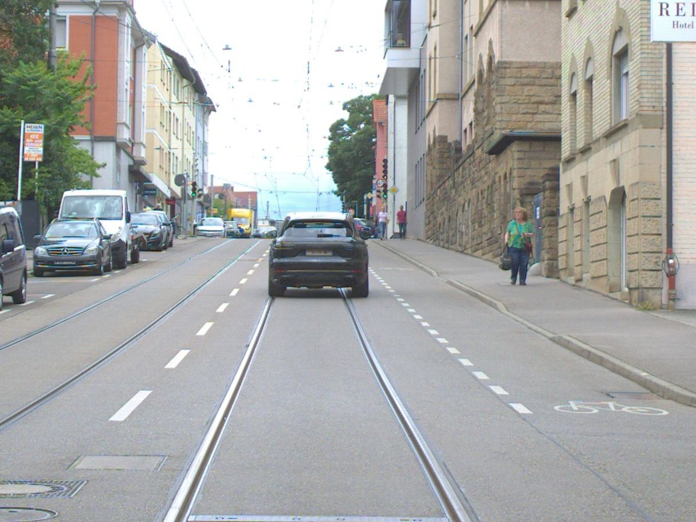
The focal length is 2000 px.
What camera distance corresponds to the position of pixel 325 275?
127 ft

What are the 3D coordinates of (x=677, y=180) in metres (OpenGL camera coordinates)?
(5.72, 1.38, -34.69)

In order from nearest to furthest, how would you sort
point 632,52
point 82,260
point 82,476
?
point 82,476 → point 632,52 → point 82,260

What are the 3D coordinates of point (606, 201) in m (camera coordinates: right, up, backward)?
(5.42, 1.23, -41.80)

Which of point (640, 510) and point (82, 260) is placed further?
point (82, 260)

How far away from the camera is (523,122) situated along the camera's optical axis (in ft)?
198

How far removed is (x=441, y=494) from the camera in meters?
11.3

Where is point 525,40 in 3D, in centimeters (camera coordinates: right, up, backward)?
(537, 665, -6049)

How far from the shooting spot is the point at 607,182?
40.8 m

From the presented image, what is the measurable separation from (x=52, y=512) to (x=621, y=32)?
30017 millimetres

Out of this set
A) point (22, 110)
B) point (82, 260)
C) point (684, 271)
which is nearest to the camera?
point (684, 271)

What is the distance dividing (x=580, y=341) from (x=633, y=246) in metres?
12.0

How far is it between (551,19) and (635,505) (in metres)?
50.5

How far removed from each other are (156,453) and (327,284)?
1006 inches

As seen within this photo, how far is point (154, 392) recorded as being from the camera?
1824 centimetres

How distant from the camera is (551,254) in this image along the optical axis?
5258 centimetres

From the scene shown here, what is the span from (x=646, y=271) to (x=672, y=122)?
441cm

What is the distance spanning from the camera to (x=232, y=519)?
10.3m

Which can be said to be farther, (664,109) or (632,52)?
(632,52)

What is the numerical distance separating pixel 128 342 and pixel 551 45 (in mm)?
36690

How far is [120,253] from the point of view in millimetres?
51690

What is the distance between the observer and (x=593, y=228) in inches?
1671

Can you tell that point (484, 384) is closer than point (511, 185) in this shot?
Yes
